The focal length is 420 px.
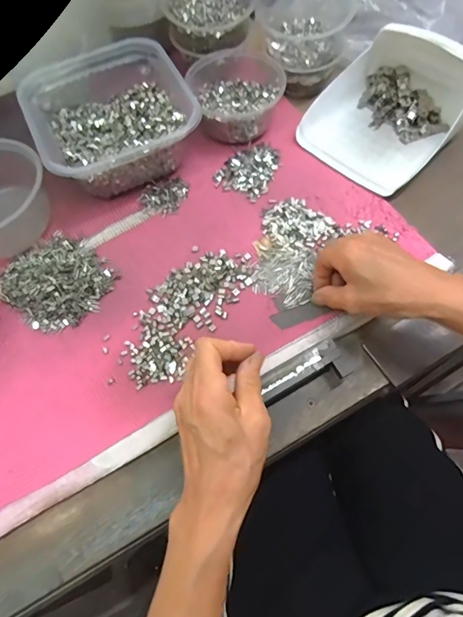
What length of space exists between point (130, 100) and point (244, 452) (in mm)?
453

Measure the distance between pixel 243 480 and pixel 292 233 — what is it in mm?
266

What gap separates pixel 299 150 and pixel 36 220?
312mm

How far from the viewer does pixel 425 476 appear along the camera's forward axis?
1.704 ft

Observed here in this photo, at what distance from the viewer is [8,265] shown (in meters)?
0.45

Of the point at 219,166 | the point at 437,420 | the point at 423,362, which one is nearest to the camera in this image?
the point at 423,362

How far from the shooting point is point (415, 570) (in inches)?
19.53

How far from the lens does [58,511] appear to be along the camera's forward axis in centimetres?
35.7

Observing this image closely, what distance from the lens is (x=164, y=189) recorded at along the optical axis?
1.588ft

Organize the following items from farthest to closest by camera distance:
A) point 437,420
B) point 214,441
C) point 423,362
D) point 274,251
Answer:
point 437,420
point 274,251
point 423,362
point 214,441

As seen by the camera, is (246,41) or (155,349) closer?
(155,349)

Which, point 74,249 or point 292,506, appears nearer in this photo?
point 74,249

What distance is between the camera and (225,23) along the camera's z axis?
19.70 inches

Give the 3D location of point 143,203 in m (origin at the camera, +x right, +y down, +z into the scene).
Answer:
(-0.101, -0.121, 0.480)

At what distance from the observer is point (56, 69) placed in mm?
479

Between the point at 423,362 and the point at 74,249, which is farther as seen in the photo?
the point at 74,249

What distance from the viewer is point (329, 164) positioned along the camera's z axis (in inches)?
19.40

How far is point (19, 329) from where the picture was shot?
0.42 meters

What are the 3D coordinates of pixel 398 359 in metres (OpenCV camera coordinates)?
(0.162, 0.049, 0.403)

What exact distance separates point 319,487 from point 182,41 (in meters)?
0.59

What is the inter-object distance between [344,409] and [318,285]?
0.398 ft

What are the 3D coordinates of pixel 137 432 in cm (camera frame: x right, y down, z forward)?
(-8.5, 11.1, 37.5)

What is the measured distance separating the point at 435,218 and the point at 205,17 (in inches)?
14.33
